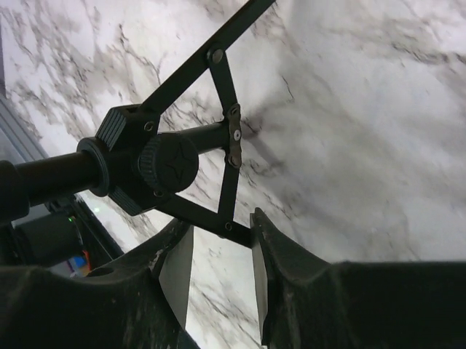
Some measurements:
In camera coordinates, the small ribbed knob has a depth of 11cm.
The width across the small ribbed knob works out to 2cm.
